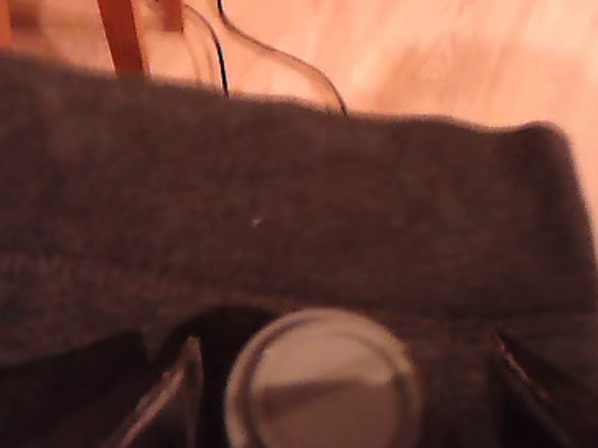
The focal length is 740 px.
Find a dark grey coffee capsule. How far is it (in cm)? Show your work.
Location: (325, 417)
Endpoints: (223, 419), (427, 419)
Apparent size = 427 − 223 = 204 px
Real size ≈ 3.4 cm
Depth = focal length × real size ÷ apparent size = 740 × 3.4 ÷ 204 = 12.3 cm
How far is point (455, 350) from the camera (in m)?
0.166
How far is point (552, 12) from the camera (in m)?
1.389
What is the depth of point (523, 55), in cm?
131.1
